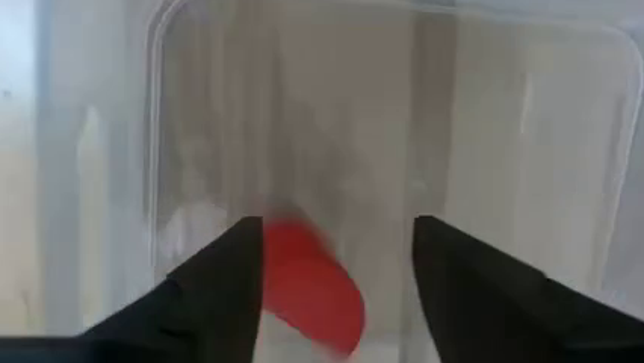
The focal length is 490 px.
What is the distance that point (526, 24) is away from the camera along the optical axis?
0.572 feet

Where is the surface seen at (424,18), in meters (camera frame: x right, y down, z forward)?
(0.034, -0.054, 0.162)

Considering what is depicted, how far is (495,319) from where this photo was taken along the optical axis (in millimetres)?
74

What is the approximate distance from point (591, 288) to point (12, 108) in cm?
22.8

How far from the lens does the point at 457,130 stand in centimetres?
17.7

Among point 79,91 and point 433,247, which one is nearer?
point 433,247

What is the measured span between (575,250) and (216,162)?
5.93 inches

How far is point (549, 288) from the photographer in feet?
0.24

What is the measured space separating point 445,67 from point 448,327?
0.342 feet

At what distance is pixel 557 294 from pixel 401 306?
0.12m

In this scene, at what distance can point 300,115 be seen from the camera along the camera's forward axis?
0.16m

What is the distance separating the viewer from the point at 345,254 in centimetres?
17.7

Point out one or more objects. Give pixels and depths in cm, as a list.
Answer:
- red block (310, 303): 14.5 cm

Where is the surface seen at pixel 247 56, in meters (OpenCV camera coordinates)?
(-0.023, -0.039, 0.148)

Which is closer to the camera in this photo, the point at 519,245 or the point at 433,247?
the point at 433,247

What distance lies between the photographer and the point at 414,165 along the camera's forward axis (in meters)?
0.18

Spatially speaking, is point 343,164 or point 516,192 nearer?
point 343,164

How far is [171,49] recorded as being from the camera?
0.14 meters
